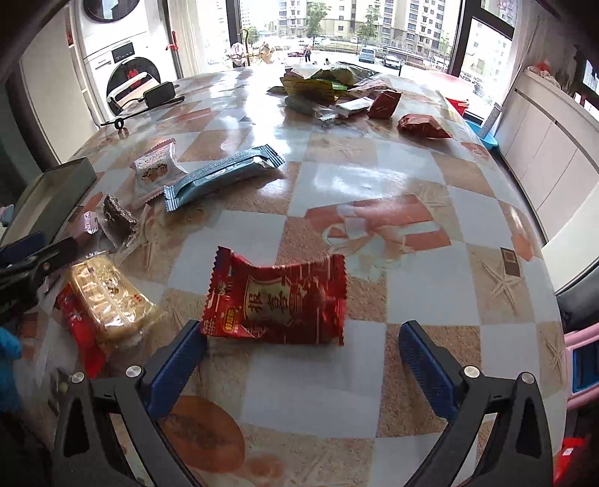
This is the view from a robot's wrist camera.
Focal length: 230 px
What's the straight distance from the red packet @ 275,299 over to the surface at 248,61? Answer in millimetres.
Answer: It comes to 1756 millimetres.
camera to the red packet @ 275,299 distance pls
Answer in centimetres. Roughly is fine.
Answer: 10 centimetres or so.
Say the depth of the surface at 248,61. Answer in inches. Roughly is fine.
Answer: The surface at 248,61 sits about 45 inches away.
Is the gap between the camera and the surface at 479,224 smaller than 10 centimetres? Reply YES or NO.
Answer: NO
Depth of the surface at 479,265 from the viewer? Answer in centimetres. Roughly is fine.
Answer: That's 13 centimetres.
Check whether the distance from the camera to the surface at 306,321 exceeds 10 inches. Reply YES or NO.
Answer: NO
